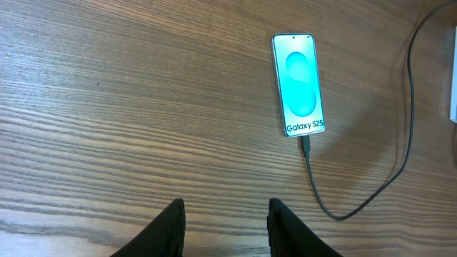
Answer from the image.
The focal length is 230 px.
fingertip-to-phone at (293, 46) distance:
29.5 centimeters
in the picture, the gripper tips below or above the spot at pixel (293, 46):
below
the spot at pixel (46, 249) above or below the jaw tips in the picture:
below
